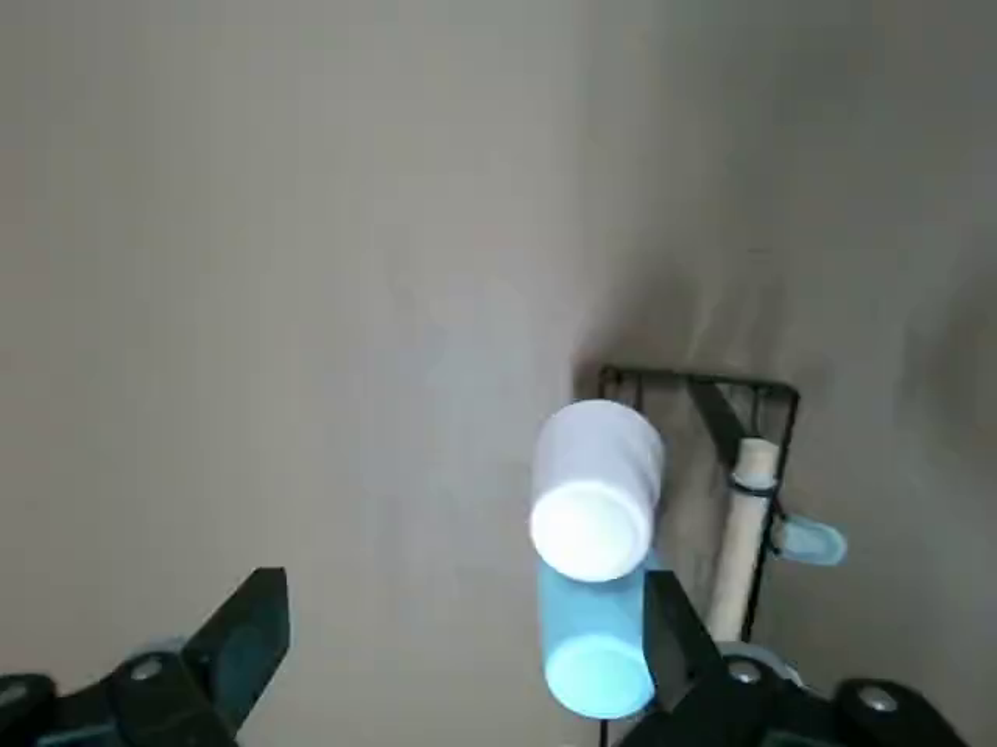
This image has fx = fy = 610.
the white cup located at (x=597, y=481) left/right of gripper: right
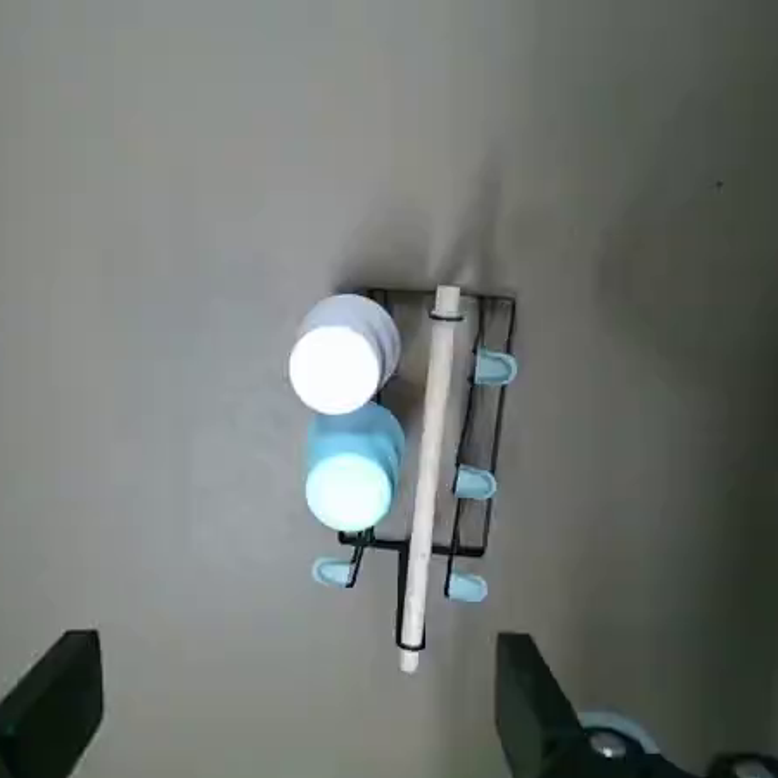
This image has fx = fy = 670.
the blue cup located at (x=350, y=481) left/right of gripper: right
